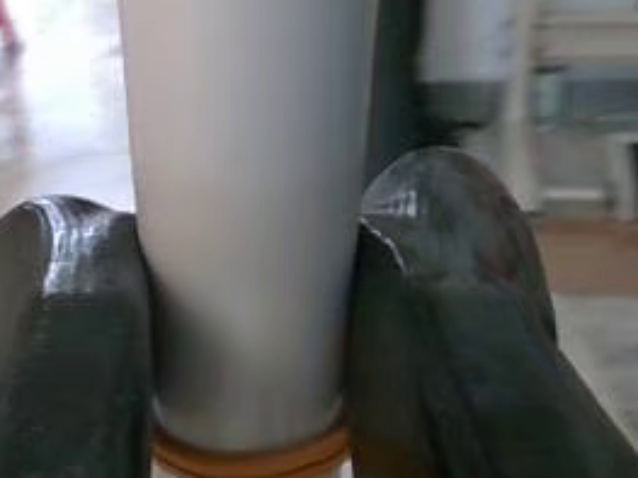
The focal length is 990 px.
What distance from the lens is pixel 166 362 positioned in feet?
0.306

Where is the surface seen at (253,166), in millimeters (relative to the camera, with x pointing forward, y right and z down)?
(81, -5, -6)

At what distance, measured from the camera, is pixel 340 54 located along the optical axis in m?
0.082

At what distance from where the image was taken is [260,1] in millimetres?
74

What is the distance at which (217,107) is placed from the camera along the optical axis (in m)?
0.078

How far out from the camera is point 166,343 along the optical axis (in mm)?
92

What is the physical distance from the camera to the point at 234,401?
0.304ft

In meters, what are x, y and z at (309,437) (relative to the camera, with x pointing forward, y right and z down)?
(0.098, -0.001, 0.019)

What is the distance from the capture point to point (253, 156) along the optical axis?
81 millimetres

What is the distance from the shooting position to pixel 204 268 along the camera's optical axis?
0.281 feet

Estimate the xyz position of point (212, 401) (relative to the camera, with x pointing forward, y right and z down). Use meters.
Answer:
(0.093, -0.010, 0.015)

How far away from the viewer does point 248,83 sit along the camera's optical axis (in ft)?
0.255
